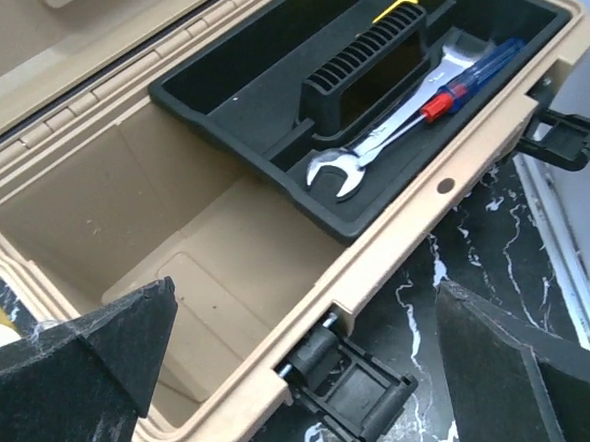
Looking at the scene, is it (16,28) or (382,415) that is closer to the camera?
(382,415)

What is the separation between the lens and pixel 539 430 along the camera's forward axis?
0.075 metres

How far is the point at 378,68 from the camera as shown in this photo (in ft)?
1.218

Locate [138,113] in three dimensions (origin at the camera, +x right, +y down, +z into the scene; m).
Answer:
(-0.118, -0.081, 0.365)

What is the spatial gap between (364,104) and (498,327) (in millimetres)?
310

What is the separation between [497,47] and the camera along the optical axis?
395 mm

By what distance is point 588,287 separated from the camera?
45.2 centimetres

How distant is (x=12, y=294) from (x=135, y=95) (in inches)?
10.17

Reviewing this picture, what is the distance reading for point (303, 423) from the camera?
385 millimetres

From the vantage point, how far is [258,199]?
50.0 cm

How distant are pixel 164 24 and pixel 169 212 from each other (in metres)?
0.169

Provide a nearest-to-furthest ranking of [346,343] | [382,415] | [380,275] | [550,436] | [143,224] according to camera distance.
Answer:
[550,436] → [382,415] → [380,275] → [346,343] → [143,224]

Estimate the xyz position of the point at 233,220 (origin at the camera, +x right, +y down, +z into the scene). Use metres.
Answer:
(-0.063, 0.000, 0.490)

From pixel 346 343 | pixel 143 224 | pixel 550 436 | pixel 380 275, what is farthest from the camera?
pixel 143 224

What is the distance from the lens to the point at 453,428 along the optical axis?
0.372 metres

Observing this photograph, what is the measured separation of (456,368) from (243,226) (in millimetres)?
377

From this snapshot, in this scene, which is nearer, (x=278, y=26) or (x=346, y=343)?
(x=346, y=343)

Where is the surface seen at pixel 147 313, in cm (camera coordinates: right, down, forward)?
(-4.0, 2.5, 12.9)

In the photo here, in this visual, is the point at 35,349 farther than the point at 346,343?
No

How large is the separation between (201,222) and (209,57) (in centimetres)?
17.5

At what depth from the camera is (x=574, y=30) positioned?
1.160ft

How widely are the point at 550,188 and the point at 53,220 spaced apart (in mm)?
503

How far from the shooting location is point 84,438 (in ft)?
0.313
